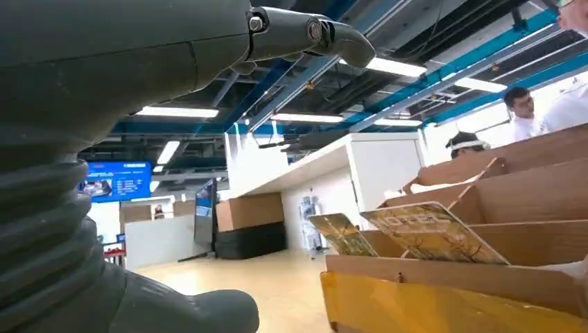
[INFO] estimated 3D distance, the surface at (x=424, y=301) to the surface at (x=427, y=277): 0.015m
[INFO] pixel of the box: (x=443, y=305)
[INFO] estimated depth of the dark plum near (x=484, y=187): can't see any dark plum
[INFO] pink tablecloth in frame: N
